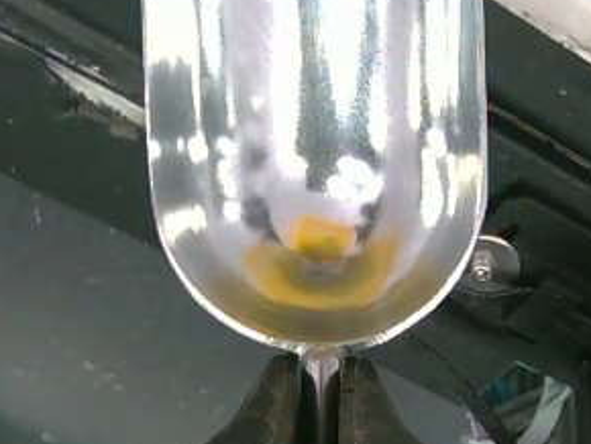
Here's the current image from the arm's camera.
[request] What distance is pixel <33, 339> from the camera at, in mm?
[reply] 393 mm
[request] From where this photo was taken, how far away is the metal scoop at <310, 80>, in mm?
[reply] 134 mm
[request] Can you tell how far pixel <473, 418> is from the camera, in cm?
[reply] 35.7 cm
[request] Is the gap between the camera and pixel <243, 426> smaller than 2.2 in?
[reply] no
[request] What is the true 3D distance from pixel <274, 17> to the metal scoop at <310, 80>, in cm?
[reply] 1.2 cm
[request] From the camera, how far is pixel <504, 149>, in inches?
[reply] 10.9 in
